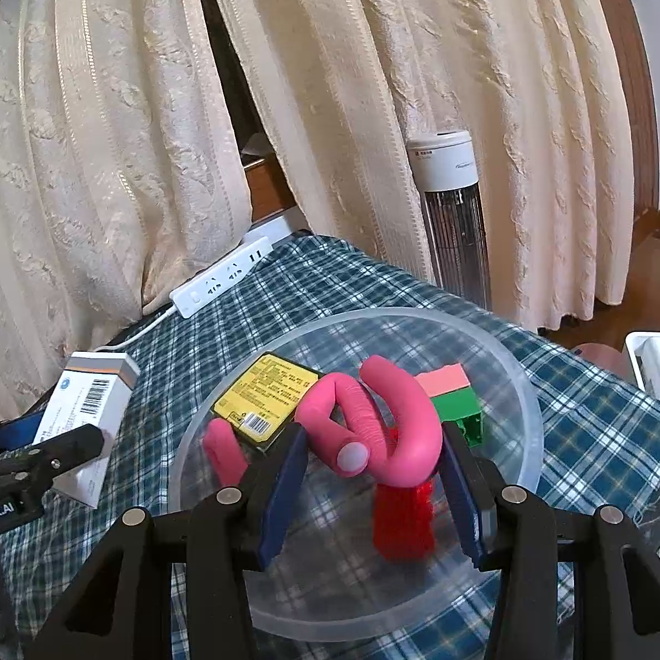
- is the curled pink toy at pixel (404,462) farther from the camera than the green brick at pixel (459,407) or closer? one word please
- closer
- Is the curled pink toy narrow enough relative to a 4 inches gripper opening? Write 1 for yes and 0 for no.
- 1
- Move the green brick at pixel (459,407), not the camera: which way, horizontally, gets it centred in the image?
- left
